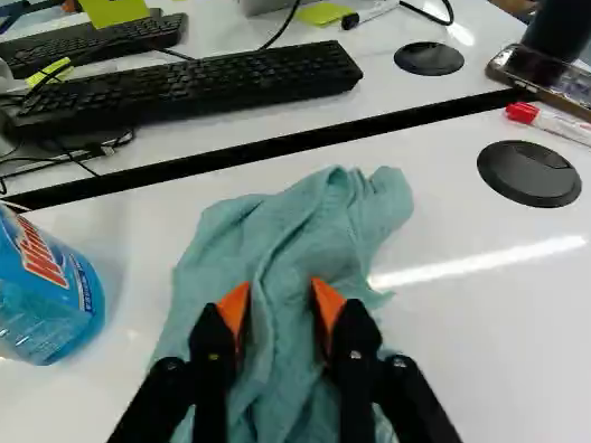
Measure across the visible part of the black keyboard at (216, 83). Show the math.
Real size ≈ 42.5 cm
Opposite edges: (17, 114), (355, 63)
Size in the image = √((355 - 17)² + (114 - 63)²) = 342 px
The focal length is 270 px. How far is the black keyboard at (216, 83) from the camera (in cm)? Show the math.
Distance = focal length · real size / size in the image = 270 · 42.5 / 342 = 33.6 cm
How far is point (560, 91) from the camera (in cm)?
29.0
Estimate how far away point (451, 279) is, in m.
0.21
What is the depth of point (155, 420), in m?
0.10
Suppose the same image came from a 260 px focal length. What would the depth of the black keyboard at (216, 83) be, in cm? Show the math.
Distance = focal length · real size / size in the image = 260 · 42.5 / 342 = 32.3 cm
